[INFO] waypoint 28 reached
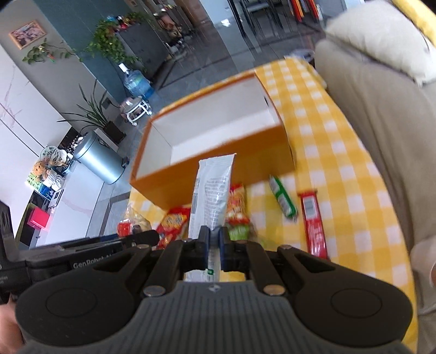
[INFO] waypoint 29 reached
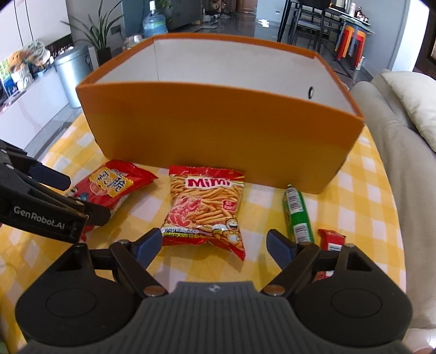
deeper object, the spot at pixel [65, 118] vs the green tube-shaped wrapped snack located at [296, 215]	the spot at pixel [65, 118]
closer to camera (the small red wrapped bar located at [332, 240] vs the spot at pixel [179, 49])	the small red wrapped bar located at [332, 240]
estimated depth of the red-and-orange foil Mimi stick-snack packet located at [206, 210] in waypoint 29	18 cm
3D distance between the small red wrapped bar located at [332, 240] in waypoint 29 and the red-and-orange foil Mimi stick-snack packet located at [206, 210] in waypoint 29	13 cm
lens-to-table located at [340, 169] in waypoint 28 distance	31 cm
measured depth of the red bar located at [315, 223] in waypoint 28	27 cm
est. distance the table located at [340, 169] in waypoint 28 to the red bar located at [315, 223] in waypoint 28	12 cm
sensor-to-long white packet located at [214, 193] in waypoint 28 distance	15 cm
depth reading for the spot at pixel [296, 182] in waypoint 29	22 cm
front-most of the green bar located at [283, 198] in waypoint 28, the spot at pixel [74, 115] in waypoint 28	the green bar located at [283, 198] in waypoint 28
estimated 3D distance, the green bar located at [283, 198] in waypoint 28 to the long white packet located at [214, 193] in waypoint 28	20 cm
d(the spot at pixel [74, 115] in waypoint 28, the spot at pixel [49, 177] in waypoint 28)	78 cm
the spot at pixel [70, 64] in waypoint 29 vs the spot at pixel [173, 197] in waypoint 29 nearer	the spot at pixel [173, 197] in waypoint 29
